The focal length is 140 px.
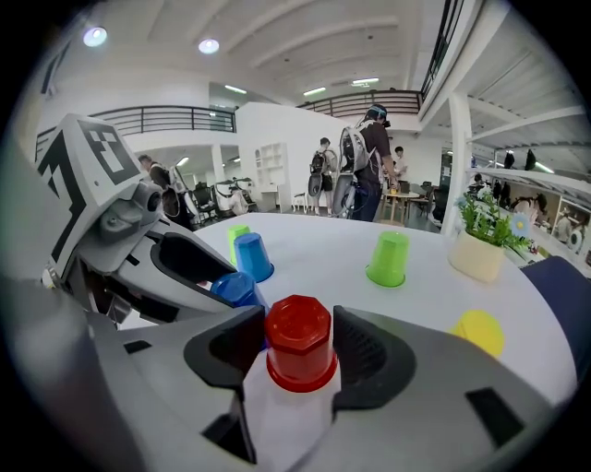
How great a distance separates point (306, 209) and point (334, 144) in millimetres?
1809

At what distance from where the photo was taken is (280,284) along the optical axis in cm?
23.8

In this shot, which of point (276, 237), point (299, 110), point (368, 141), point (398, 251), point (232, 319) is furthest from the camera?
point (299, 110)

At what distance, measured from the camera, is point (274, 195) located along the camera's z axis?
4377mm

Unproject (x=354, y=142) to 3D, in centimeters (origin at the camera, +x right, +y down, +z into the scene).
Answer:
(49.2, -85.8, 108.0)

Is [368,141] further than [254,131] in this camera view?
No

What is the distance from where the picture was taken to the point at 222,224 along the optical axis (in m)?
0.635

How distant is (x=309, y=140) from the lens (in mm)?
3161

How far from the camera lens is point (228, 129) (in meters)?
4.002

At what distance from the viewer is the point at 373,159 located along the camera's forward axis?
44.38 inches

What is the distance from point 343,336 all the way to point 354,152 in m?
1.403

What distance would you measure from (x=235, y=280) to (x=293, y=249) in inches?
8.89

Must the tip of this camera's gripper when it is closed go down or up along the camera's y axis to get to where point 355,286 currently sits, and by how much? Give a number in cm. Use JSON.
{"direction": "down", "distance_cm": 2.9}

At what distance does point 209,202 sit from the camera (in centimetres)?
376.4

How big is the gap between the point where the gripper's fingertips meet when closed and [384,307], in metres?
0.151

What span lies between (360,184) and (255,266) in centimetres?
130.9

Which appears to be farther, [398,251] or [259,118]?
[259,118]

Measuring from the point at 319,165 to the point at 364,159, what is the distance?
1.660 m

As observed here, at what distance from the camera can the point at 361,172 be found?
1199 mm

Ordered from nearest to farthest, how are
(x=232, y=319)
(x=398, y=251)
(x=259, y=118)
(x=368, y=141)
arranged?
1. (x=232, y=319)
2. (x=398, y=251)
3. (x=368, y=141)
4. (x=259, y=118)

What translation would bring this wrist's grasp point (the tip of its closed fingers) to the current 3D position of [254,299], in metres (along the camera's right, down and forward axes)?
(-0.036, 0.007, 0.018)

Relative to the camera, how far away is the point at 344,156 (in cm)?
131.7

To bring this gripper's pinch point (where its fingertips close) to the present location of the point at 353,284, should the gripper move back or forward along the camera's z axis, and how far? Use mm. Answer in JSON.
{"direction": "forward", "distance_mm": 115}

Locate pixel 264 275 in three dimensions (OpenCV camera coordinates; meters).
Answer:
(-0.065, 0.071, 0.250)

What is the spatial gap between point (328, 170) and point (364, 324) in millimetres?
3012

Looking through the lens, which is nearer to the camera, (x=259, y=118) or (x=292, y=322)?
(x=292, y=322)

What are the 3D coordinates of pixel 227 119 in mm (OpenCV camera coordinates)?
(-2620, -4285, 3859)
